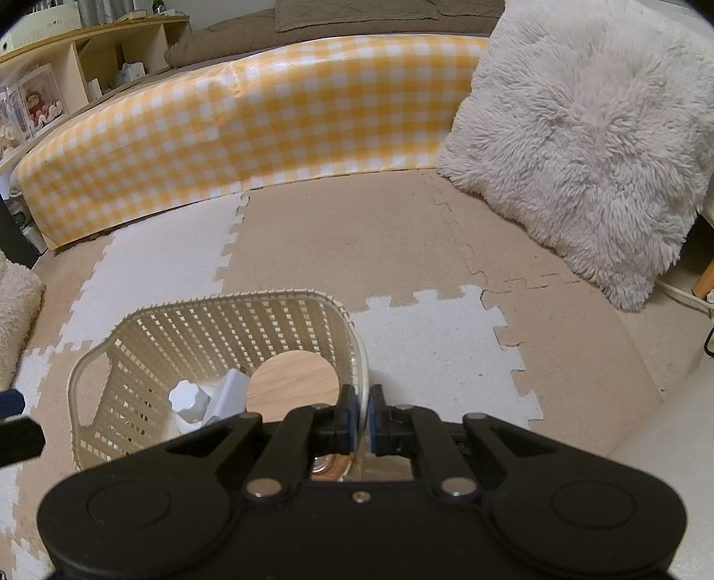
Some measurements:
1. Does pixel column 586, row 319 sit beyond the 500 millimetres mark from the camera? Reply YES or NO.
NO
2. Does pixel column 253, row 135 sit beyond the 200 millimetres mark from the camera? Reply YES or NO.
YES
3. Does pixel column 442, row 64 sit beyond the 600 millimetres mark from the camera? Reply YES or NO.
NO
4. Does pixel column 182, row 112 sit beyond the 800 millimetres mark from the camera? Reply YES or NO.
NO
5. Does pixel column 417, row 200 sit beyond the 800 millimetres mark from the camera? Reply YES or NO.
NO
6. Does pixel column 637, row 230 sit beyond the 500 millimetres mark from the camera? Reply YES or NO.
NO
